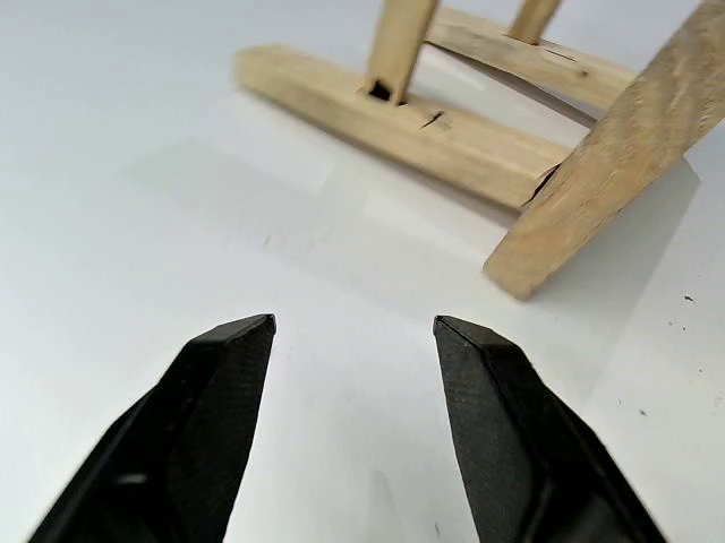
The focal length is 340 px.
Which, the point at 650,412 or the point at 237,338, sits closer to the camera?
the point at 237,338

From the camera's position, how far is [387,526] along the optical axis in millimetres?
107

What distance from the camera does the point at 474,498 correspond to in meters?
0.073

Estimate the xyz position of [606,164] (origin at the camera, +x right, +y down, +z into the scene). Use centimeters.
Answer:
(8.9, -4.8, 12.6)

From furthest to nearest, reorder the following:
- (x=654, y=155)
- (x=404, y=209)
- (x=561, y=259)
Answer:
(x=404, y=209), (x=561, y=259), (x=654, y=155)

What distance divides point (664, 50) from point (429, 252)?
0.108m

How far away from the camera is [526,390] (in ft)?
0.207

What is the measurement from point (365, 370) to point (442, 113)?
161mm

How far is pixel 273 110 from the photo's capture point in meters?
0.225

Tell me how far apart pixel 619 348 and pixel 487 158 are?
113 millimetres

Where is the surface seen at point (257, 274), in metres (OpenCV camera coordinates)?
(-0.048, -0.010, 0.158)

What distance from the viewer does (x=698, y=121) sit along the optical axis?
4.29 inches

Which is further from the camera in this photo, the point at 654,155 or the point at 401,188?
the point at 401,188

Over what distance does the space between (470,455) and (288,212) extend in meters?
0.147

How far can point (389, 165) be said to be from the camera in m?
0.208

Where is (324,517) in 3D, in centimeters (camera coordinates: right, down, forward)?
(-1.1, 6.7, 10.4)

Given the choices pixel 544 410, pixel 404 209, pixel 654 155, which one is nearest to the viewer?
pixel 544 410

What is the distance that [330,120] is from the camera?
0.702 feet

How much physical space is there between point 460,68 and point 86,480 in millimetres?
369

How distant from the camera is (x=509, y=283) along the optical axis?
16.7cm

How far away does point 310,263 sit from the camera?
165mm

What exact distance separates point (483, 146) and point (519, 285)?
3.21 inches

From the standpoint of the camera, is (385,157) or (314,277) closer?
(314,277)
